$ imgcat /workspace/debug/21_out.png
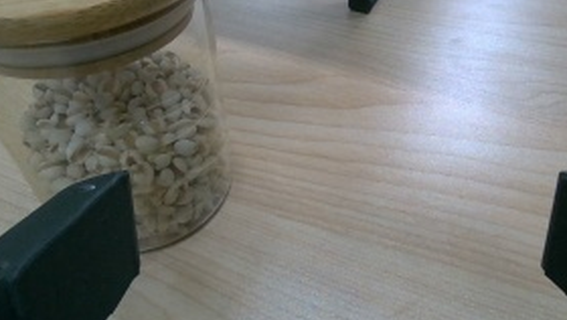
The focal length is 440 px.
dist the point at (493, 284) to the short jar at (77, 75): 5.1 inches
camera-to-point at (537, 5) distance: 9.8 inches
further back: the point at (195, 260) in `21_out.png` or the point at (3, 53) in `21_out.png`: the point at (195, 260) in `21_out.png`
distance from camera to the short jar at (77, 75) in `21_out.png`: 3.9 inches
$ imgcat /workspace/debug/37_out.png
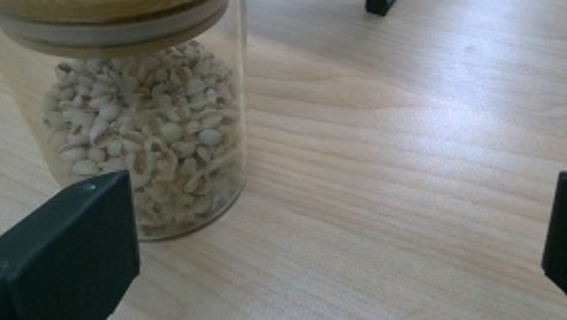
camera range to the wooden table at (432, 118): 7.8 inches
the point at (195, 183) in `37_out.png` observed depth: 5.3 inches
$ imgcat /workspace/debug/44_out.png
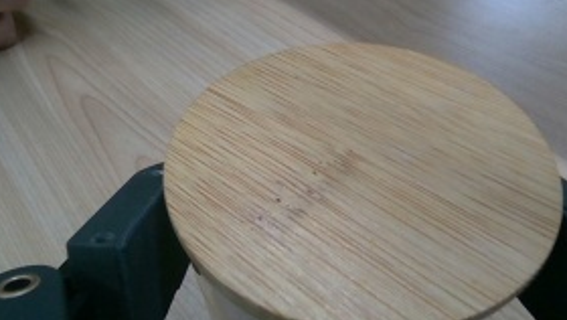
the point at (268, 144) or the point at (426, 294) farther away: the point at (268, 144)
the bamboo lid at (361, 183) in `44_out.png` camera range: 2.9 inches
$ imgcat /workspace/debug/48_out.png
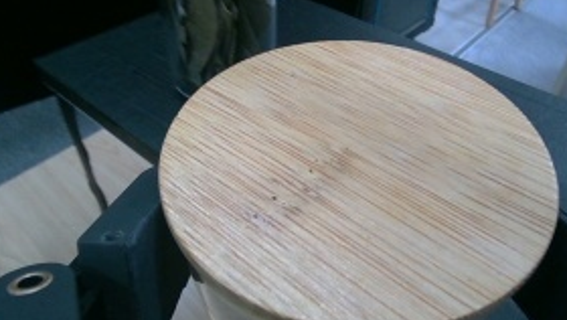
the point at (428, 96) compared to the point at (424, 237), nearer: the point at (424, 237)
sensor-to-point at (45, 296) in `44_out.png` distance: 2.4 inches
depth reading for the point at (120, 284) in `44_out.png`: 2.7 inches
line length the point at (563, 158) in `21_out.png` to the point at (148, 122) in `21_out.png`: 6.1 inches
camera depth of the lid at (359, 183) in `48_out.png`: 2.9 inches
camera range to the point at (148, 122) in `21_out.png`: 4.5 inches
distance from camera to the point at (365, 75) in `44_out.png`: 3.7 inches
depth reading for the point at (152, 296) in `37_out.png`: 5.4 inches
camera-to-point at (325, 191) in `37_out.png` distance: 6.6 inches
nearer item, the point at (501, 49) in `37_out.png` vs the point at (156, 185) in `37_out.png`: the point at (156, 185) in `37_out.png`
